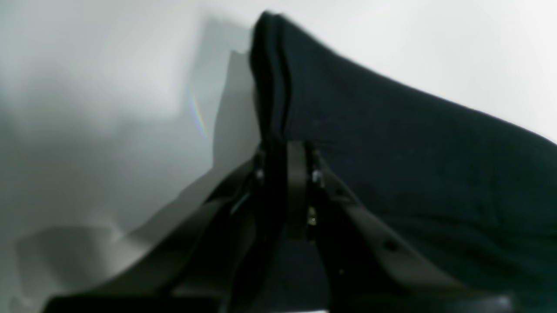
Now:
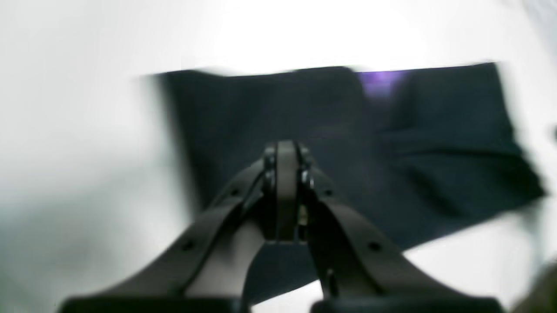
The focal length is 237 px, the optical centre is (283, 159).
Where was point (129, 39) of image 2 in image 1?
[460, 74]
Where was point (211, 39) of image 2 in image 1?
[511, 92]
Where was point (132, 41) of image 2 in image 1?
[462, 76]
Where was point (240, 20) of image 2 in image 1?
[533, 82]
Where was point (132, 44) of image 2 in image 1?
[461, 79]
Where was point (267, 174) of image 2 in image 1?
on the gripper
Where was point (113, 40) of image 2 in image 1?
[450, 71]
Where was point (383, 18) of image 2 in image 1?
out of view
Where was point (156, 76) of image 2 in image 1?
[472, 111]
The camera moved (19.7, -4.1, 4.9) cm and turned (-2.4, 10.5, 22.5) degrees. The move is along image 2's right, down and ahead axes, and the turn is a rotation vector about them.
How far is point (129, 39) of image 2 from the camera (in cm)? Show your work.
In image 1: (460, 74)
Lens distortion: small
With the camera's turn undone = (460, 74) rotated by (2.4, -10.5, -22.5) degrees = (361, 22)
Shift in x = 361 - 129 = 232 px
Pixels from centre = 361 - 283 = 78 px
Depth = (focal length · move right - pixels from centre · move ahead) / shift = (237 · 19.7 - 78 · 4.9) / 232 = (4668.9 - 382.2) / 232 = 4286.7 / 232 = 18.5 cm
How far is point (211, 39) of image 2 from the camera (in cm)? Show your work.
In image 1: (511, 92)
Lens distortion: small
With the camera's turn undone = (511, 92) rotated by (2.4, -10.5, -22.5) degrees = (405, 25)
Shift in x = 405 - 211 = 194 px
Pixels from centre = 405 - 283 = 122 px
Depth = (focal length · move right - pixels from centre · move ahead) / shift = (237 · 19.7 - 122 · 4.9) / 194 = (4668.9 - 597.8) / 194 = 4071.1 / 194 = 21.0 cm
